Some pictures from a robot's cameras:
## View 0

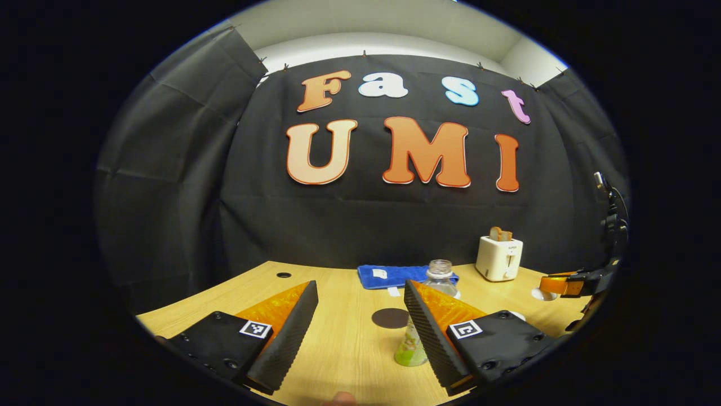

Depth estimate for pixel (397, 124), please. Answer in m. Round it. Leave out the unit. 0.61
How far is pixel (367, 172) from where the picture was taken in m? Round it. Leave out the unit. 0.64
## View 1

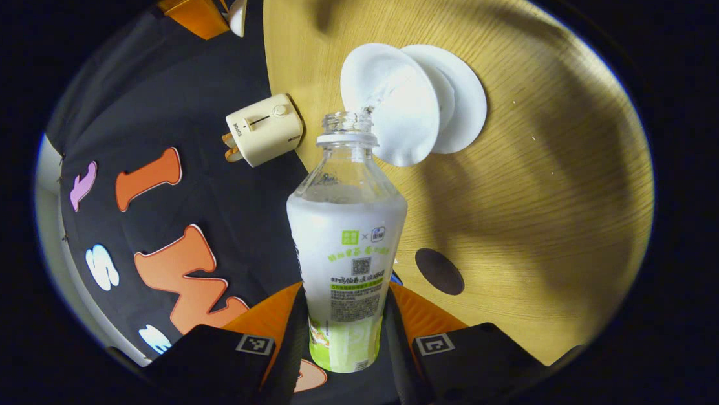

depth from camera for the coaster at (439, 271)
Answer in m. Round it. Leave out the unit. 0.26
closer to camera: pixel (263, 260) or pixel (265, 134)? pixel (265, 134)
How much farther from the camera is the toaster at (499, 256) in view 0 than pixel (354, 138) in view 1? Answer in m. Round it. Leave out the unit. 0.33
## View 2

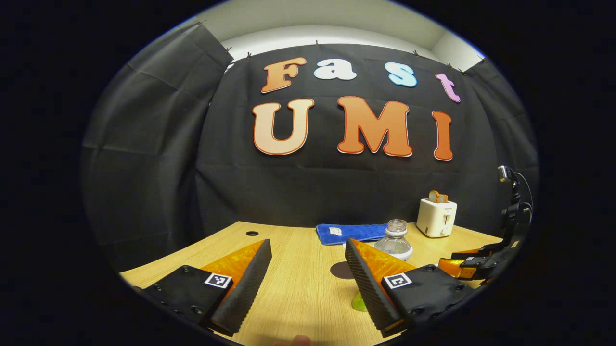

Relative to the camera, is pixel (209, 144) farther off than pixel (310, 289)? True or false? True.
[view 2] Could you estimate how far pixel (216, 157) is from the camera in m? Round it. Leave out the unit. 0.67
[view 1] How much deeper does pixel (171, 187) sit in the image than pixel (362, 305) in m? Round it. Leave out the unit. 0.29
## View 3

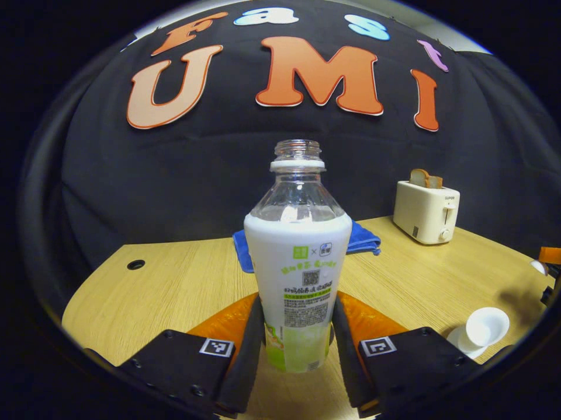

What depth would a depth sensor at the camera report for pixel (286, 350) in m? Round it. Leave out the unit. 0.09
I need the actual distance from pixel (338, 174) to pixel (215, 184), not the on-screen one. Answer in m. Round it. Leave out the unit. 0.32
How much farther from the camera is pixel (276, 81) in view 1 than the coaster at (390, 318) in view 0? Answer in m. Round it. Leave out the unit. 0.07
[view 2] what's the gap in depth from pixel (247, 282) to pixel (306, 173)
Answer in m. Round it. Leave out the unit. 0.57
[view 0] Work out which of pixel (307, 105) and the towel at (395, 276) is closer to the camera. towel at (395, 276)
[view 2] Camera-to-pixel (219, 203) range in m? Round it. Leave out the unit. 0.67
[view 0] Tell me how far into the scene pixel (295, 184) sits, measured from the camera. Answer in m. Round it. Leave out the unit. 0.66
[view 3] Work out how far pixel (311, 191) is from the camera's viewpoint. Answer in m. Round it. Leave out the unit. 0.08
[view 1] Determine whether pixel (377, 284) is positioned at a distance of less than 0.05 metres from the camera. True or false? False.
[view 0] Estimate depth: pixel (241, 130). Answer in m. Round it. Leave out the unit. 0.67
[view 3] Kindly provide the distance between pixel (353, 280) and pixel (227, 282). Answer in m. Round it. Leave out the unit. 0.22
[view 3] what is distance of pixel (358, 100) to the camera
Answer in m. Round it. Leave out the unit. 0.38
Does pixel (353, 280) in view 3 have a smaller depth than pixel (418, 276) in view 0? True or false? True.
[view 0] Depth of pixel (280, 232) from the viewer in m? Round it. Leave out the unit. 0.66
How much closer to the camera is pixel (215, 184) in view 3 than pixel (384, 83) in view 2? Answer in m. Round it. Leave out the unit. 0.13
